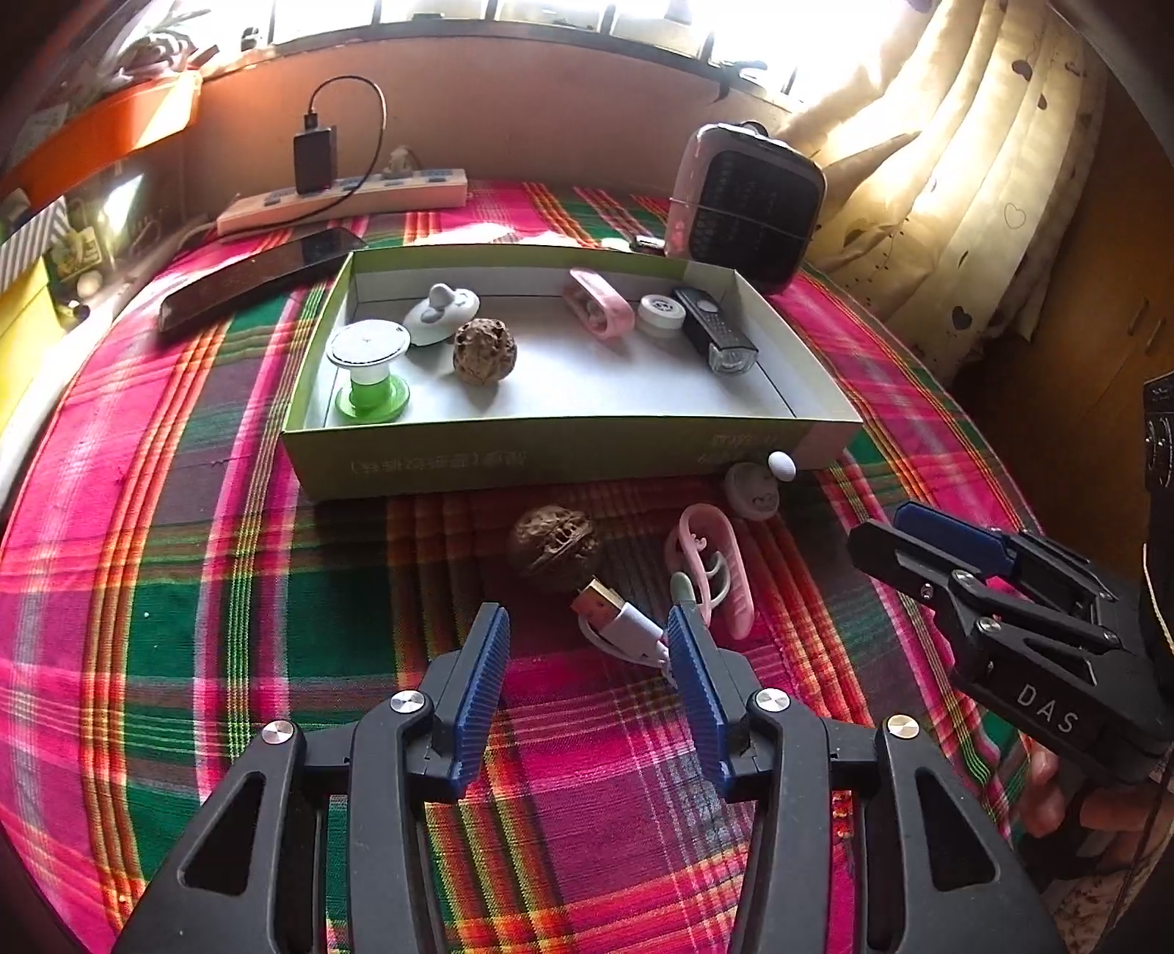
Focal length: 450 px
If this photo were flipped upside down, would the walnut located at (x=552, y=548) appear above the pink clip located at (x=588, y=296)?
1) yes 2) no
1
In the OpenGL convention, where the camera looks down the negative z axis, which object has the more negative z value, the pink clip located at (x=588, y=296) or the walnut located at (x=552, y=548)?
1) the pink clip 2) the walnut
1
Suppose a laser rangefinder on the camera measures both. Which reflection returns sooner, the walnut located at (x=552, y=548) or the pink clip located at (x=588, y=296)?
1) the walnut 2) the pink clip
1
